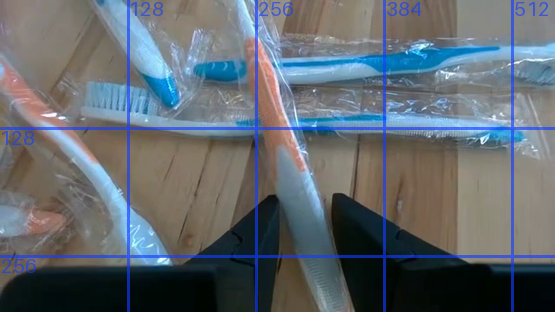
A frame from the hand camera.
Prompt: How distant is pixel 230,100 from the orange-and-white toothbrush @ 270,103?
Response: 2.4 centimetres

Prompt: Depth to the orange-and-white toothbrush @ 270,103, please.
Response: 10.7 centimetres

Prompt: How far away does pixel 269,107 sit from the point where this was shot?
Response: 10.7 centimetres

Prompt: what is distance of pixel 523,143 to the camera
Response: 12.2 centimetres

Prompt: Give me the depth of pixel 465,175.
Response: 11.7 centimetres

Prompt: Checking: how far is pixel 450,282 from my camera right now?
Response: 4.2 centimetres

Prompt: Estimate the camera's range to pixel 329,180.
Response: 11.5 centimetres

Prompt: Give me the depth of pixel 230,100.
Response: 12.2 centimetres

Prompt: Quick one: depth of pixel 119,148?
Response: 11.7 centimetres

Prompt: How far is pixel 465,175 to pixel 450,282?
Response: 9.1 centimetres

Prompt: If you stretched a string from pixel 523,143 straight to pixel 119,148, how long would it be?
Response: 17.4 centimetres

